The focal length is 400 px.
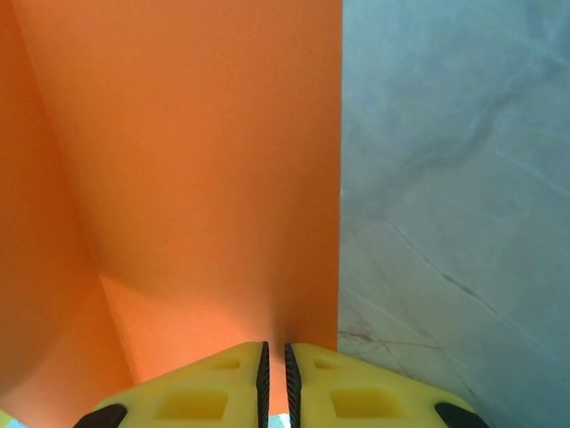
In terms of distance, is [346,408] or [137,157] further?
[137,157]

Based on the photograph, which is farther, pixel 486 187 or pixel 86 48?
pixel 86 48

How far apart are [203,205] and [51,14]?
0.055 metres

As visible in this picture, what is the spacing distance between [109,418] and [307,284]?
4.1cm

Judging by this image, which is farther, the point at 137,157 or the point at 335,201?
the point at 137,157

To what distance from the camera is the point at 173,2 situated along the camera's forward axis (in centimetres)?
6.8

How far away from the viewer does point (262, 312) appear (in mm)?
91

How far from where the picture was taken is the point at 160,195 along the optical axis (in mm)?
95

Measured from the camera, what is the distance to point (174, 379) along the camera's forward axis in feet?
0.236

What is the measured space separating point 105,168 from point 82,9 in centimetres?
3.9

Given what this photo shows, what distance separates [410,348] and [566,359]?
0.076 ft

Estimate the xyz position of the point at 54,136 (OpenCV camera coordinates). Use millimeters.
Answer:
(-67, -23, 113)

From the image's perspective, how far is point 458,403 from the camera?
65 millimetres

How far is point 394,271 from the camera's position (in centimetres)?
6.6

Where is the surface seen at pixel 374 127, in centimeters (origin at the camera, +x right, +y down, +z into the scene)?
(1.3, -1.2, 5.7)

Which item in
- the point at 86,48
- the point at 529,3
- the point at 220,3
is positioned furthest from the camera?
the point at 86,48

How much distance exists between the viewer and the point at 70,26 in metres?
0.086

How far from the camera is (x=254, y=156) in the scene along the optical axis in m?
0.072

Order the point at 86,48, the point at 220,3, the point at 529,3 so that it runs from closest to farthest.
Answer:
the point at 529,3 → the point at 220,3 → the point at 86,48

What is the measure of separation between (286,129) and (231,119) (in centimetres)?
1.2

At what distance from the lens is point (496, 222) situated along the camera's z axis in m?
0.052

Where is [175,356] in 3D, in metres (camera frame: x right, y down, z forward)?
(-0.036, 0.047, 0.130)
